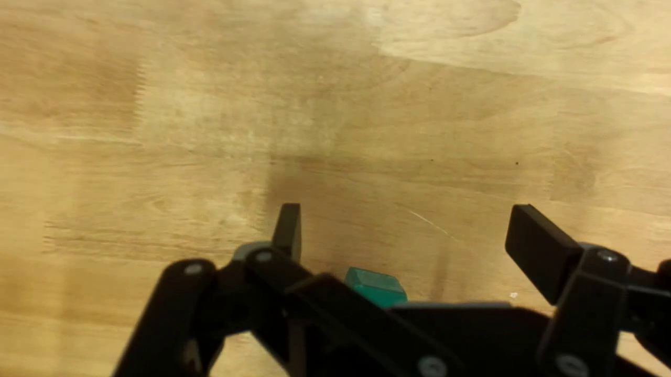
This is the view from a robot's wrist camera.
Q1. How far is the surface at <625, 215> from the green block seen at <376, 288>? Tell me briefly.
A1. ~176 millimeters

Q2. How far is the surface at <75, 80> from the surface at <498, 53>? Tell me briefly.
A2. ~263 millimeters

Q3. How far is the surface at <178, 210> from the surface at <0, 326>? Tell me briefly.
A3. ~137 millimeters

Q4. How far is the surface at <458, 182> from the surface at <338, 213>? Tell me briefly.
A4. ~80 millimeters

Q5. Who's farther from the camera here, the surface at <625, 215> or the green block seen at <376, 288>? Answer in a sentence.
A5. The surface at <625, 215> lies farther out.

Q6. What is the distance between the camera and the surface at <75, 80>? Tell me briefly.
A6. Around 236 millimeters.

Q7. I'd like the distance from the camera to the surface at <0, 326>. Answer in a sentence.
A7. That's 247 millimeters.

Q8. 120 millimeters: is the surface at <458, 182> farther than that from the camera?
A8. yes

